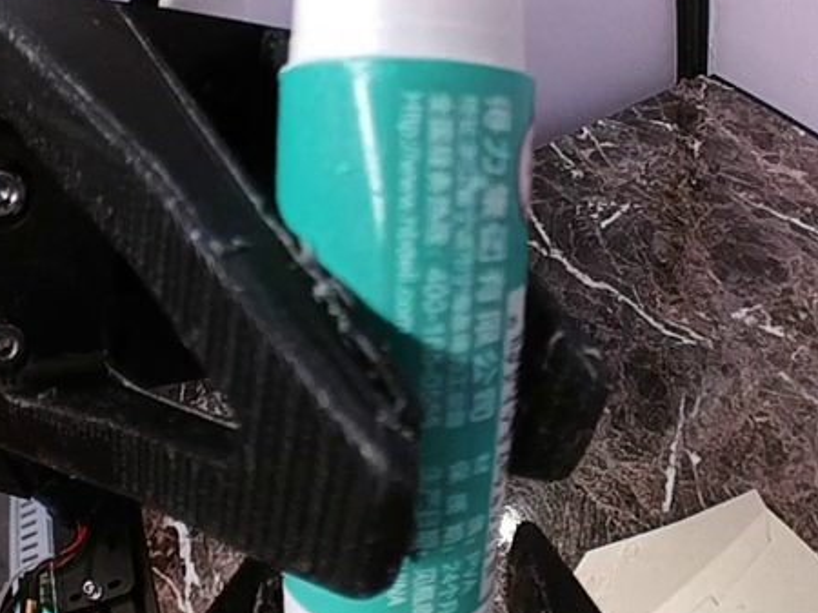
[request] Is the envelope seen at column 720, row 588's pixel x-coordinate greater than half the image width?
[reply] yes
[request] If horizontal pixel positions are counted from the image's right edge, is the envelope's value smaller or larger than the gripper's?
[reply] smaller
